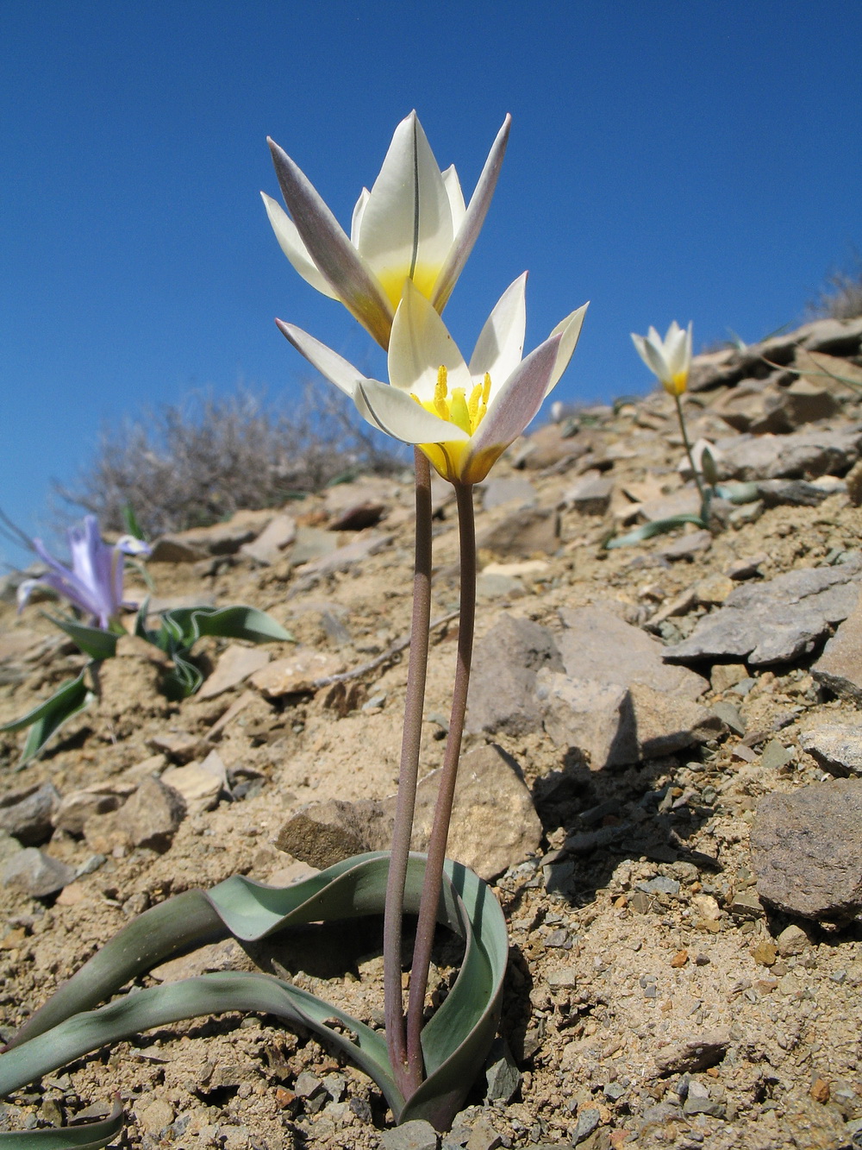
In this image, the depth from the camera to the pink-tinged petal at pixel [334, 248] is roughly 191 millimeters.
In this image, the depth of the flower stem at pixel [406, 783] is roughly 199 millimeters.
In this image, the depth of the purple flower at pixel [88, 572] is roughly 460 millimeters.
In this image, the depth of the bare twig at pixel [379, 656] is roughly 372 millimeters.
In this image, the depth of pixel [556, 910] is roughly 245 millimeters.
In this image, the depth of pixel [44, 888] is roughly 294 millimeters.
